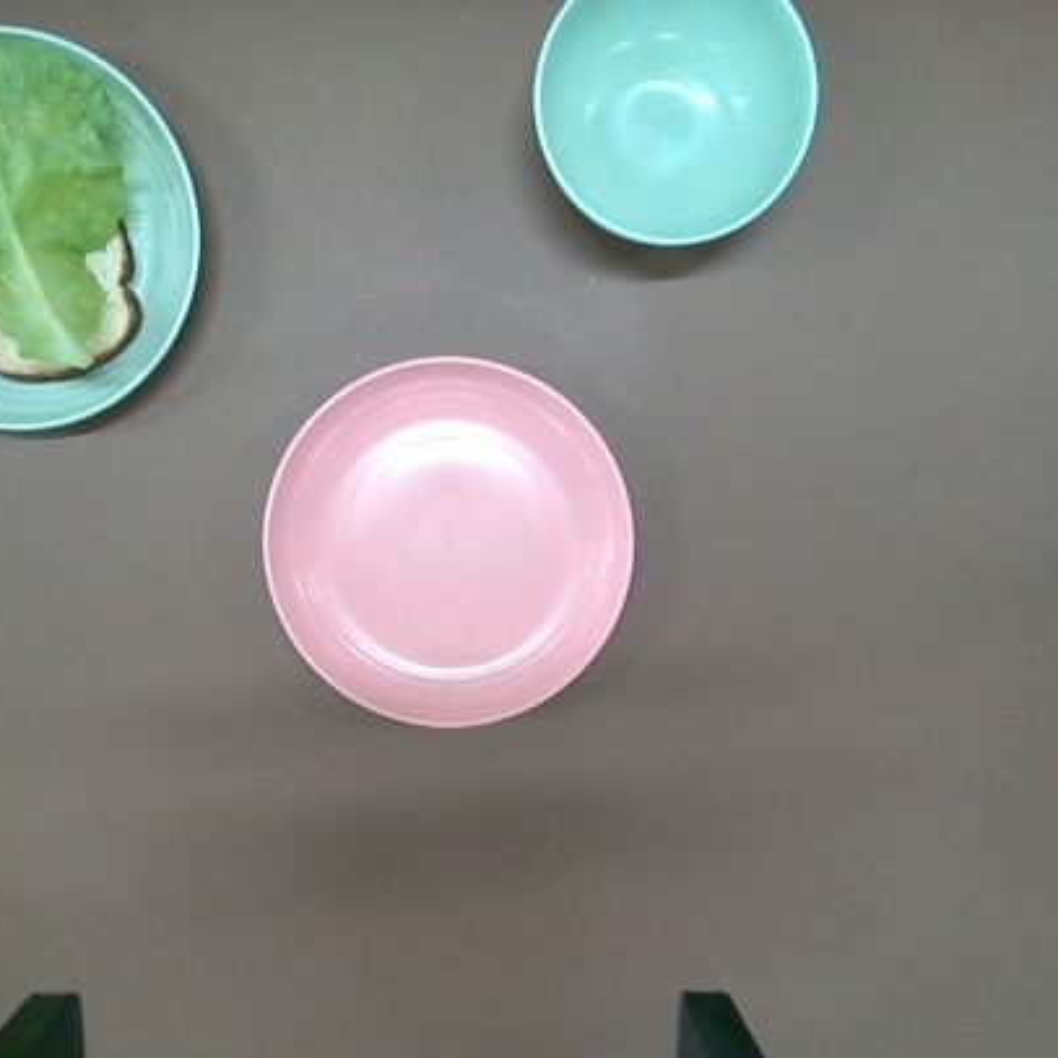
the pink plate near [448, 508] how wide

about 0.196 m

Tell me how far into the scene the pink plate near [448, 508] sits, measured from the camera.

about 0.554 m

